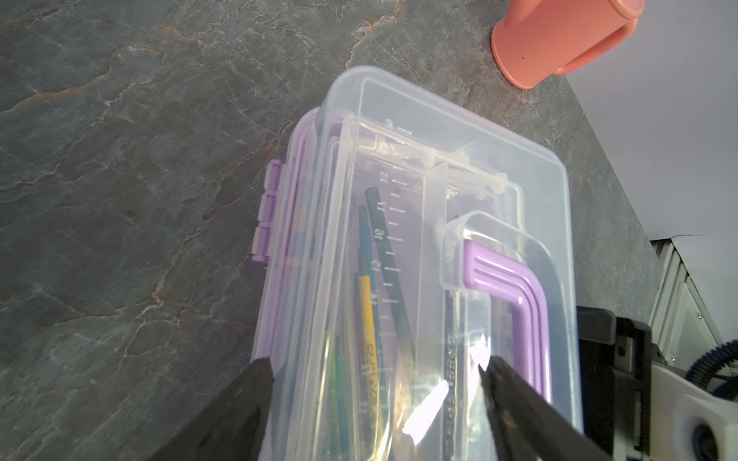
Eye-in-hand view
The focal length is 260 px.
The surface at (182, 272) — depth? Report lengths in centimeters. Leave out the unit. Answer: 16.7
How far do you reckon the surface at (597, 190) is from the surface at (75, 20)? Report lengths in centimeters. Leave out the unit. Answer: 59.9
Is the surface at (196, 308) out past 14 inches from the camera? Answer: Nope.
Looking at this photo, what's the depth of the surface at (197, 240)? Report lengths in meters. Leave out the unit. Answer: 0.174
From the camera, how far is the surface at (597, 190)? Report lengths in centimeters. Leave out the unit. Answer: 40.5
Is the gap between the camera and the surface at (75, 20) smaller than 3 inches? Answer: Nope.
